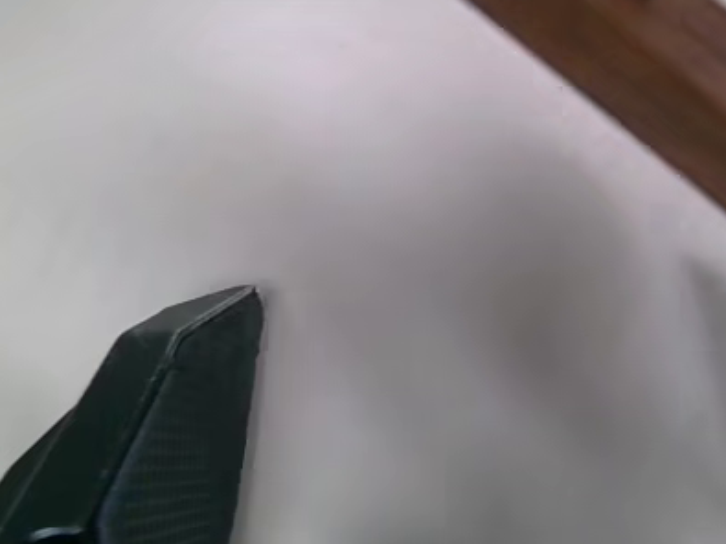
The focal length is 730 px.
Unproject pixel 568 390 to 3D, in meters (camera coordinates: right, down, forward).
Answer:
(0.030, 0.017, 0.102)

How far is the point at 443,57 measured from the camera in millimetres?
129

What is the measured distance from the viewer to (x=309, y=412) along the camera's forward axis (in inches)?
3.93

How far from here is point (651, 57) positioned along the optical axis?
120 mm

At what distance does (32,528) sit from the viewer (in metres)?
0.059

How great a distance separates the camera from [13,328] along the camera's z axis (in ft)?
0.332

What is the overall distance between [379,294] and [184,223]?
0.101 ft

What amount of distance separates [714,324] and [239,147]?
0.079m

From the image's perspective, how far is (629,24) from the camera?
0.120 meters

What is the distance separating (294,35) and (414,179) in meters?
0.035

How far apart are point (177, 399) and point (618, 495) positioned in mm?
60

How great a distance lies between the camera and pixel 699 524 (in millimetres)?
93

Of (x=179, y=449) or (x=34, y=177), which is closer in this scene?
(x=179, y=449)

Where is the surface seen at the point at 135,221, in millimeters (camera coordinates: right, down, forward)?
(-33, -7, 109)

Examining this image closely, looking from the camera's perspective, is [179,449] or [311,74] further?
[311,74]

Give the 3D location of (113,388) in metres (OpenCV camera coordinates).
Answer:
(-0.023, 0.011, 0.070)

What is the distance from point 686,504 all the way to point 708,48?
0.073 metres

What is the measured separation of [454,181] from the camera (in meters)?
0.117

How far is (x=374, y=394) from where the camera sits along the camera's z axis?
0.101 m

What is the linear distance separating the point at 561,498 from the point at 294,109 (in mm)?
73

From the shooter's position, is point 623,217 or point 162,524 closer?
point 162,524
